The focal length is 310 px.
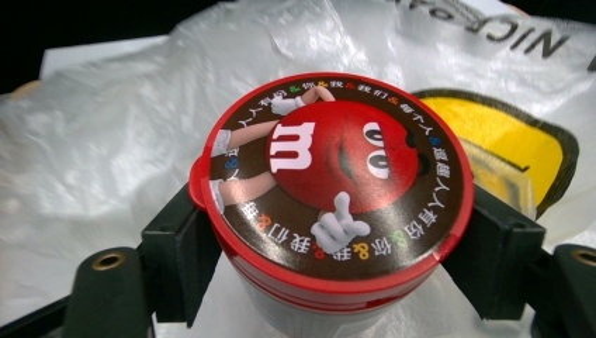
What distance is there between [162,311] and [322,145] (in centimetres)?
4.9

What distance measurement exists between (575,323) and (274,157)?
5.7 cm

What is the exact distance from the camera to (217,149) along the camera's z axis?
66 millimetres

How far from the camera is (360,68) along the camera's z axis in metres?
0.21

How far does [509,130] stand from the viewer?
163 millimetres

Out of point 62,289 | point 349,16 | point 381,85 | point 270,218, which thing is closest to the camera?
point 270,218

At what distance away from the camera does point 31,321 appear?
52 mm

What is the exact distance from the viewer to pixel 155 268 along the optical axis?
6.0cm

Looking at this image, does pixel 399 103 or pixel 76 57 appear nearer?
pixel 399 103

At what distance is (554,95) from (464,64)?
48 mm

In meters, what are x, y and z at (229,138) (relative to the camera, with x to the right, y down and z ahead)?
(-0.015, -0.007, 0.068)

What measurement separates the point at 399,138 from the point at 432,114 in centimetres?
1.3

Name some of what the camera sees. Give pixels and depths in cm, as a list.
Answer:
- lid (331, 183): 5.7 cm

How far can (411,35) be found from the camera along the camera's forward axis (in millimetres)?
194

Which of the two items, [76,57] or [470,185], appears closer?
[470,185]

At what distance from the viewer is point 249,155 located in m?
0.06

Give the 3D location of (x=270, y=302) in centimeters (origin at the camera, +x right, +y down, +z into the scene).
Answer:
(-0.6, 2.8, 6.3)

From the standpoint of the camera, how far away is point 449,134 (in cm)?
6.8
